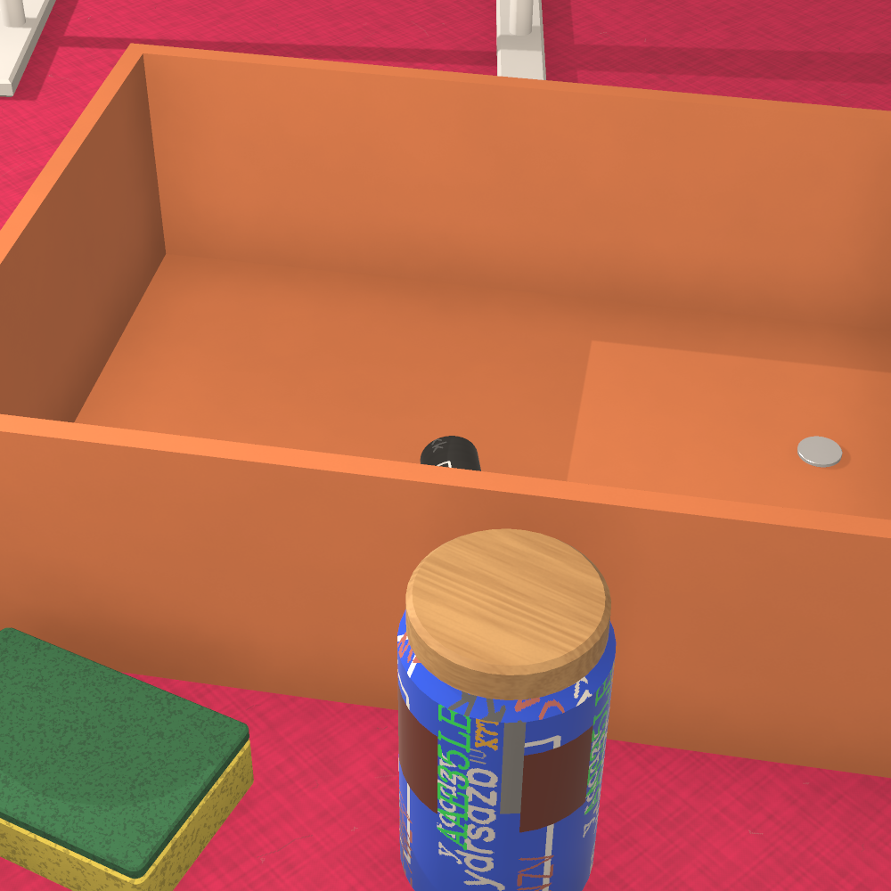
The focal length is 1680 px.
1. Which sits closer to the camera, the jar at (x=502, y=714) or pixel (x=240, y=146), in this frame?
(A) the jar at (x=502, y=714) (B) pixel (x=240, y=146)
A
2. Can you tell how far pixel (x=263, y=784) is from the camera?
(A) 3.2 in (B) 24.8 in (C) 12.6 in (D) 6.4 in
B
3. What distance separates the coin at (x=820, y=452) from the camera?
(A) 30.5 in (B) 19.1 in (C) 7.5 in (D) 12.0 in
A
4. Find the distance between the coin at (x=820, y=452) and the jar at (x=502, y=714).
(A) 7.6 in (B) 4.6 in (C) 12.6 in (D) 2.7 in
C
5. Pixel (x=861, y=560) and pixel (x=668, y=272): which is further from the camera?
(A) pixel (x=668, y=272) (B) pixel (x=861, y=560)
A
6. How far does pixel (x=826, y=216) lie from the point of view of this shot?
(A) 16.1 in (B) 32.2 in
B
